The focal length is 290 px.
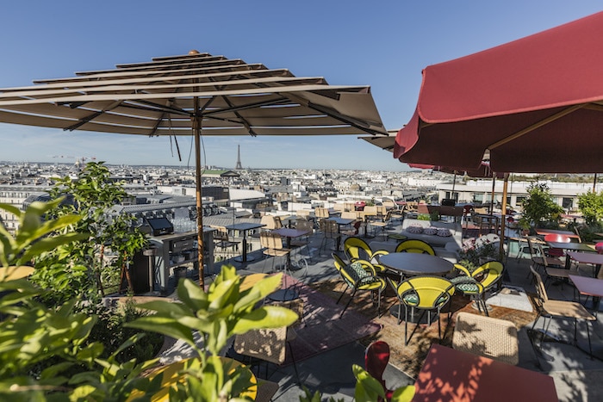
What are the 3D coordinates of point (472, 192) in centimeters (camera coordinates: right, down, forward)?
(1239, -62, 2138)

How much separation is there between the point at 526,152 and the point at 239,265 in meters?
5.09

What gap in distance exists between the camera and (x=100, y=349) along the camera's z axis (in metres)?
0.79

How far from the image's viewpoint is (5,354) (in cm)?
53

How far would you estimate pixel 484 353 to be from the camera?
214 centimetres

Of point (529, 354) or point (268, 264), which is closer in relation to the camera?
point (529, 354)

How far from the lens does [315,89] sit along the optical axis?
1594mm

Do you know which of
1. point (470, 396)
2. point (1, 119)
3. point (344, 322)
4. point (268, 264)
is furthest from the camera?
point (268, 264)

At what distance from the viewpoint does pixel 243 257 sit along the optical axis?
6.39 meters

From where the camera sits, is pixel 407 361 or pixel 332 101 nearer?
pixel 332 101

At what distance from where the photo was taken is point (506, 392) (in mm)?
1464

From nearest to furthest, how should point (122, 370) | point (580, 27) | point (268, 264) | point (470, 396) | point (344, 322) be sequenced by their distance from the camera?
1. point (122, 370)
2. point (580, 27)
3. point (470, 396)
4. point (344, 322)
5. point (268, 264)

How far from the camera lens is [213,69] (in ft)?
6.88

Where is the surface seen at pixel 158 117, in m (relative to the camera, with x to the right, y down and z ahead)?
(-1.93, -1.13, 4.00)

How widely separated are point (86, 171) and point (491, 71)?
3024 mm

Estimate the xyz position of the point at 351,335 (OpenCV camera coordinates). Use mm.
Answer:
(595, 1587, 3484)

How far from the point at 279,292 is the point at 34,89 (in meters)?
2.82

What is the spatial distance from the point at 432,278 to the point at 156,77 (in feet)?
10.6

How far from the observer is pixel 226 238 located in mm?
7262

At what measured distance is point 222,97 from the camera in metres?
3.46

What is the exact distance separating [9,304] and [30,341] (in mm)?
100

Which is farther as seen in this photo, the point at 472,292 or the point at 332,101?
the point at 472,292

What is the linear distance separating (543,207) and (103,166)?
28.1 ft
